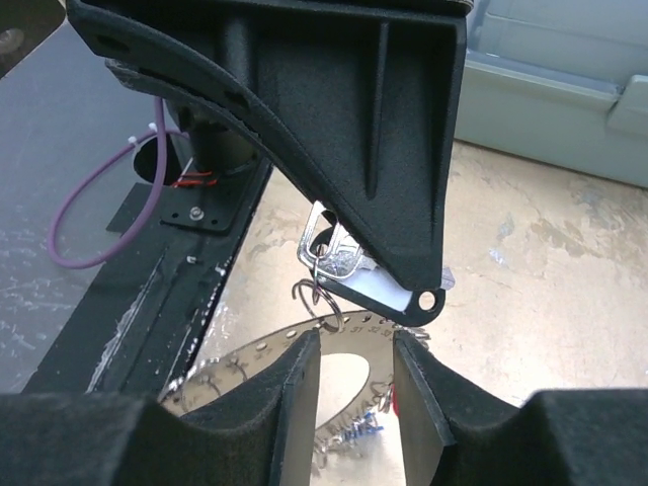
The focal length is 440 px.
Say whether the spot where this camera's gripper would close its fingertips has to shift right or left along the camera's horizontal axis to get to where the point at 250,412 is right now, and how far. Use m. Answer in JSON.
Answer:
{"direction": "left", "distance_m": 0.024}

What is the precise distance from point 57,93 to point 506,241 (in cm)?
57.3

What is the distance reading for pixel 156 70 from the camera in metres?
0.124

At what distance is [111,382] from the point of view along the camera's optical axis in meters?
0.352

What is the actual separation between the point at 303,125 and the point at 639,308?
0.406 m

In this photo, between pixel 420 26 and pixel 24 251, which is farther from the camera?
pixel 24 251

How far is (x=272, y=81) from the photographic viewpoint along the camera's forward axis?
0.125 meters

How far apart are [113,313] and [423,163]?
0.340 metres

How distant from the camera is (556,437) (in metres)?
0.031

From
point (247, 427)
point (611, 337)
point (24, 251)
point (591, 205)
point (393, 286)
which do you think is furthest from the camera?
point (591, 205)

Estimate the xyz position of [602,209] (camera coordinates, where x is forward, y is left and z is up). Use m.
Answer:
(0.458, -0.308, 0.038)

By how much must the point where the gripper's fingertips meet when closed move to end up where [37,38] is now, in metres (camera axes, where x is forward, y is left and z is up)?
(0.004, 0.104, 0.095)

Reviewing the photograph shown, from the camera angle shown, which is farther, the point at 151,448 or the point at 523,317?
the point at 523,317

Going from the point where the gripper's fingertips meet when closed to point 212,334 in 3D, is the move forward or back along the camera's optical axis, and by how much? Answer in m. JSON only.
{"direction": "forward", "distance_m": 0.234}

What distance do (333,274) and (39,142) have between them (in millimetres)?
522

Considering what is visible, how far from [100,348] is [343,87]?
331mm

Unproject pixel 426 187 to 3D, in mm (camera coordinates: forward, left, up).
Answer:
(134, -32, 17)

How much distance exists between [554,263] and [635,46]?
210mm

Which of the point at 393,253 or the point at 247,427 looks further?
the point at 393,253

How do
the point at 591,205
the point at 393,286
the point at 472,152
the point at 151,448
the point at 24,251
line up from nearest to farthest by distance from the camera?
the point at 151,448, the point at 393,286, the point at 24,251, the point at 591,205, the point at 472,152

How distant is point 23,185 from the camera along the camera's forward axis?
48.4 cm

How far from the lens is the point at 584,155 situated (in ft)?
1.517

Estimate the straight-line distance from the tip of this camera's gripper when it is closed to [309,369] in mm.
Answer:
40

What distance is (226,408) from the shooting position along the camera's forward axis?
8.0cm

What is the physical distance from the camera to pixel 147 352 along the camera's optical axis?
36.8 centimetres

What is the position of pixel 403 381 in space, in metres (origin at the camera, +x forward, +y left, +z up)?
(0.106, -0.020, -0.034)

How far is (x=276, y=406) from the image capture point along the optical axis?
8.1 centimetres
